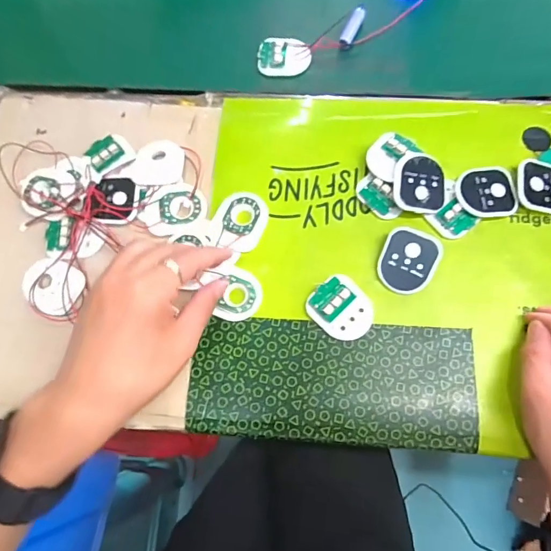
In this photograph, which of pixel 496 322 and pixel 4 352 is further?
pixel 4 352

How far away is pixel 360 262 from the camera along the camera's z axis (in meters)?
0.382

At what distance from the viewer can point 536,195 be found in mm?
380

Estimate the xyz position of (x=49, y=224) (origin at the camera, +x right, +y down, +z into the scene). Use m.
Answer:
(-0.224, -0.051, 0.410)

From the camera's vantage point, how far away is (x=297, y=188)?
40.7 cm

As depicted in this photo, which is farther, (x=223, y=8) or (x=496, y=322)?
(x=223, y=8)

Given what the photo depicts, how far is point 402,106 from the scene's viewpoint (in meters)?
0.427

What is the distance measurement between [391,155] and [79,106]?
0.336 m

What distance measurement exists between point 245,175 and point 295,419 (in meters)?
0.238

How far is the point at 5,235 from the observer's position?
414 mm

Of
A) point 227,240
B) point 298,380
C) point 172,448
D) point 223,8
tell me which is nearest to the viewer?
point 298,380

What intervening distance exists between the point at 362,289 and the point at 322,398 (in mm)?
104

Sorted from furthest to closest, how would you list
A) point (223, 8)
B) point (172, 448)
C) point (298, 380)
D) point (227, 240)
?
point (223, 8) → point (172, 448) → point (227, 240) → point (298, 380)

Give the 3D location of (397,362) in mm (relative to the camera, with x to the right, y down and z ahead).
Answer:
(107, 77, 352)

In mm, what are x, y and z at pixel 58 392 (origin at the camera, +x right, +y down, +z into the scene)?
(-134, 72, 252)

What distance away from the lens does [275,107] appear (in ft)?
1.432

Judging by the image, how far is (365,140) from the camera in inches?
16.46

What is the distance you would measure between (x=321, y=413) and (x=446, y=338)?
129 mm

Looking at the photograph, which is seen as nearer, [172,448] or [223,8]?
[172,448]

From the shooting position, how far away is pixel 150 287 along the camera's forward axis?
0.258 metres

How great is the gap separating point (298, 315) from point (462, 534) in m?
0.918

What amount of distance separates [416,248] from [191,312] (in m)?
0.209

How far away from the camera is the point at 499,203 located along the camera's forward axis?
1.241 ft
